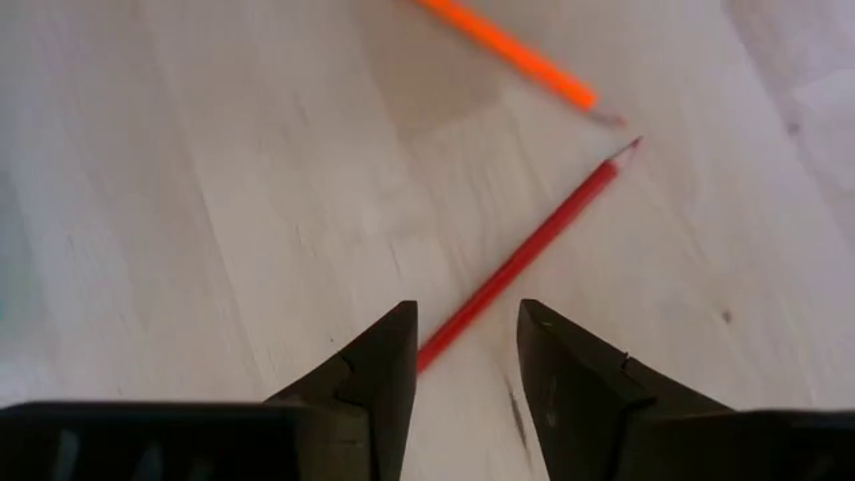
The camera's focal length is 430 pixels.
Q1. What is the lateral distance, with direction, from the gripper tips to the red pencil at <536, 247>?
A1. 31 millimetres to the right.

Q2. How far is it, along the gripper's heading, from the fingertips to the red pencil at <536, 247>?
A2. 64 millimetres.

